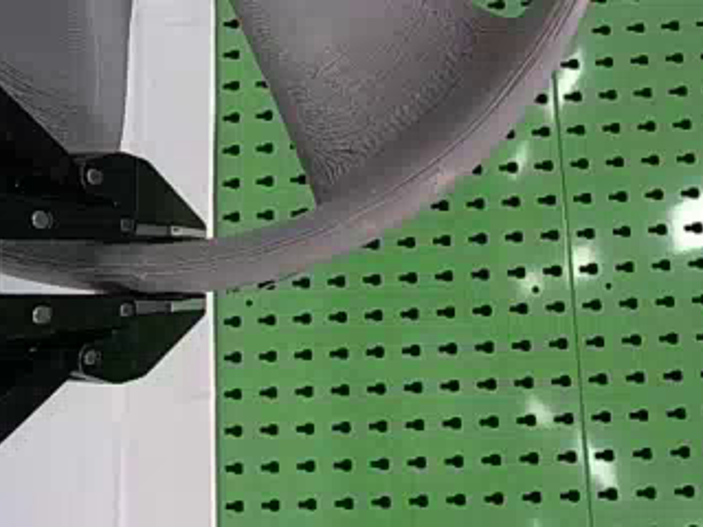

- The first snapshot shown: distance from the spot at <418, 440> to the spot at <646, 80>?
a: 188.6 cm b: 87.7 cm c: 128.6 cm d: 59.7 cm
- d
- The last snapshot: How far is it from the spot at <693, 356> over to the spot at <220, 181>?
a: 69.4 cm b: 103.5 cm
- a
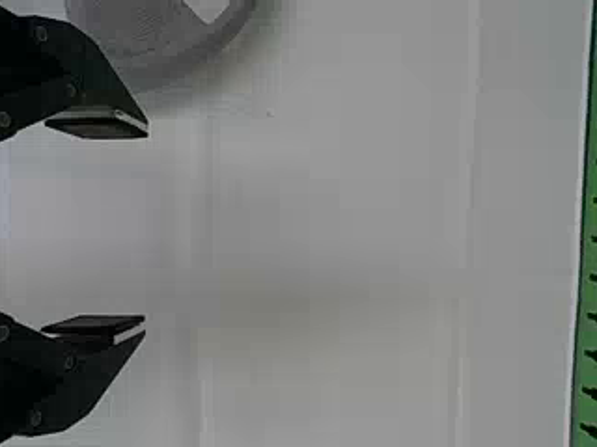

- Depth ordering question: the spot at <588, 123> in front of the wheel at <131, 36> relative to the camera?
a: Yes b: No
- b
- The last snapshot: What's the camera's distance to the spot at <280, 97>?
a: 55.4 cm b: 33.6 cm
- b
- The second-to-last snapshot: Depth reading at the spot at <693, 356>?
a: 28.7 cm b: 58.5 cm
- b
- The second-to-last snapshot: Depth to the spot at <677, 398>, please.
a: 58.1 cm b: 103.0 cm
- a
